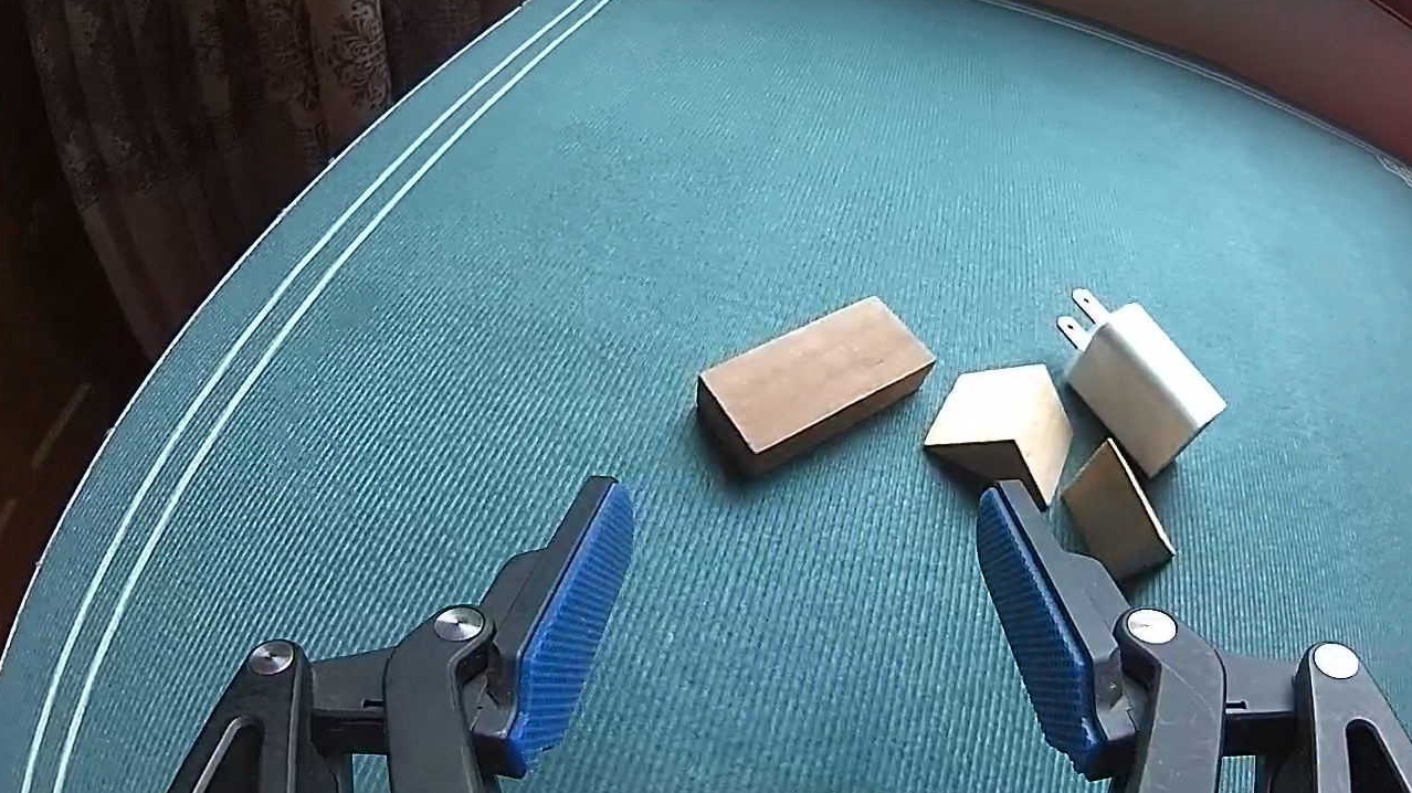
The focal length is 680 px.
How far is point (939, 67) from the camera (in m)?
0.349
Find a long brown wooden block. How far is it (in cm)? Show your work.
Location: (817, 380)
Edge pixels: (706, 435), (915, 336)
Apparent size = √((915 − 706)² + (435 − 336)²) = 231 px
Physical size ≈ 6.3 cm
Distance = focal length × physical size ÷ apparent size = 680 × 6.3 ÷ 231 = 18.5 cm
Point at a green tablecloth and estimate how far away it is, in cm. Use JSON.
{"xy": [466, 282], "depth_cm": 19.7}
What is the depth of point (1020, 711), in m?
0.130
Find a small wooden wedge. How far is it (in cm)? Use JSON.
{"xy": [1113, 511], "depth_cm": 15.2}
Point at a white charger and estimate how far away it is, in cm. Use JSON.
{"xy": [1142, 392], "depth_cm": 17.3}
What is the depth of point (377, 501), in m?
0.142
